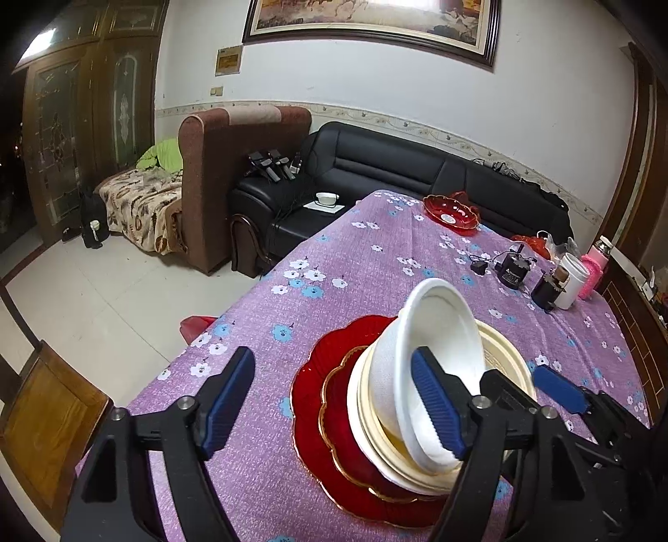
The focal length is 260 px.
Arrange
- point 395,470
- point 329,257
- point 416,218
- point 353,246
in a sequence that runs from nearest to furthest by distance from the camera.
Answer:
1. point 395,470
2. point 329,257
3. point 353,246
4. point 416,218

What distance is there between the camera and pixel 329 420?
180 millimetres

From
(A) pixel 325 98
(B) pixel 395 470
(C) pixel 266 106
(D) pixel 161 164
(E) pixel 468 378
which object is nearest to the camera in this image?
(B) pixel 395 470

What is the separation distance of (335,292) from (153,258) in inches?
65.84

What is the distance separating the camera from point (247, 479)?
146mm

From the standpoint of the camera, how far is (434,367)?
0.314ft

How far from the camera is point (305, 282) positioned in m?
0.33

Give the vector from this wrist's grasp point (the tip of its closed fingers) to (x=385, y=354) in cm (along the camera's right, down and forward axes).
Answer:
(2.8, 0.4, 0.1)

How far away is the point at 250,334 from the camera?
254mm

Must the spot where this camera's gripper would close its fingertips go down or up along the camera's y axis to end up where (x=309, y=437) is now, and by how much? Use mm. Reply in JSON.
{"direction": "down", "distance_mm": 76}

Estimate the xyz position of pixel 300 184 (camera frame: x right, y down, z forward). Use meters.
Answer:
(-0.187, -0.553, 1.390)

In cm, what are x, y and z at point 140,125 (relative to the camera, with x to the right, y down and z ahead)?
(-216.6, -175.1, 185.6)

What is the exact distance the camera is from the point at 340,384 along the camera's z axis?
0.692ft

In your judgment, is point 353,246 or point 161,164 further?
point 161,164

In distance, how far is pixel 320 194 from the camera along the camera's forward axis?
4.687 feet

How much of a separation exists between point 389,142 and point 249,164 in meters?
0.84

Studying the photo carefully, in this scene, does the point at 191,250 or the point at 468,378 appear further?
the point at 191,250

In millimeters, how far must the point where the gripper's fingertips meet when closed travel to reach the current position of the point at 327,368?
92

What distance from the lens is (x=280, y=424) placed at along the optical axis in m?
0.19

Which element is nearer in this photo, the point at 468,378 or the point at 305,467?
the point at 305,467

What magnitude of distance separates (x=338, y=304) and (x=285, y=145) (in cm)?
147.1

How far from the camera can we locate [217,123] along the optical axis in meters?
0.91

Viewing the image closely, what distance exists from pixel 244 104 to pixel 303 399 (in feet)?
7.62

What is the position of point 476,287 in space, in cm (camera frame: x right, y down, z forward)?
(25.5, 1.2, 40.8)

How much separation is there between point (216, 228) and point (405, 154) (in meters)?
1.16

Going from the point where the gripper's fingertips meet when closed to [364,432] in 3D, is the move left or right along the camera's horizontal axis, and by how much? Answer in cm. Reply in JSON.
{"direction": "right", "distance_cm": 2.0}

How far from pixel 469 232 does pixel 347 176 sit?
40.37 inches
